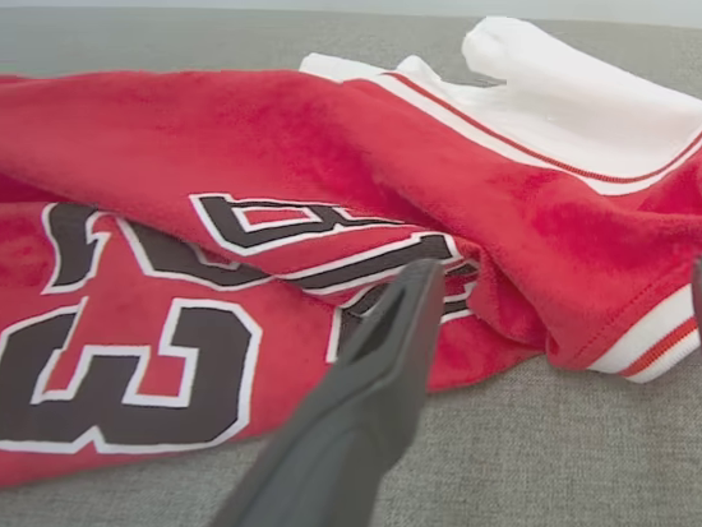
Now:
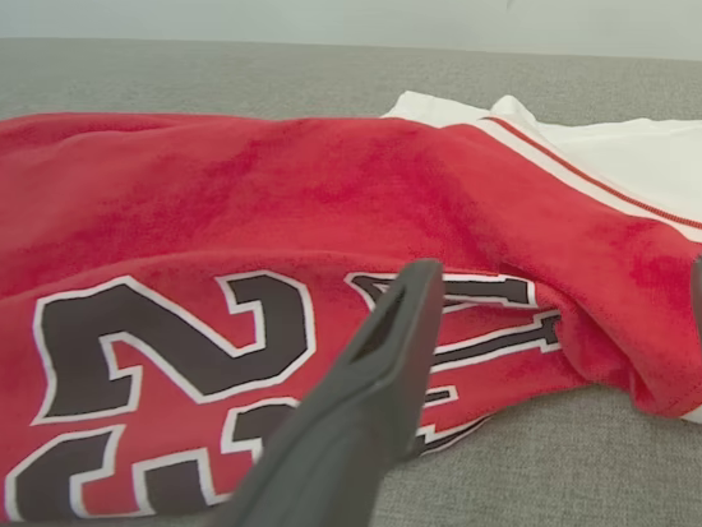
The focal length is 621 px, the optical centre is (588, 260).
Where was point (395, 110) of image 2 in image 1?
[294, 69]
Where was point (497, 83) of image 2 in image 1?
[411, 45]
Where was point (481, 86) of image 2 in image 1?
[395, 48]
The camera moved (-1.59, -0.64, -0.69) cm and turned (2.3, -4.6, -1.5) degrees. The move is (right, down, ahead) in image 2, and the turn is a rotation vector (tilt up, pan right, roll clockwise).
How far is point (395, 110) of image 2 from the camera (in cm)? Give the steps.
In image 1: (294, 69)
Lens distortion: small
Without the rotation = (294, 69) rotated by (-2.3, 4.6, 1.5) degrees = (360, 95)
Parallax in x = 360 - 395 = -35 px
Pixels from centre = 360 - 588 = -228 px
Depth = (focal length · move right - pixels from centre · move ahead) / parallax = (621 · (-1.59) - (-228) · (-0.69)) / (-35) = (-987.39 - 157.32) / (-35) = -1144.71 / (-35) = 32.7 cm
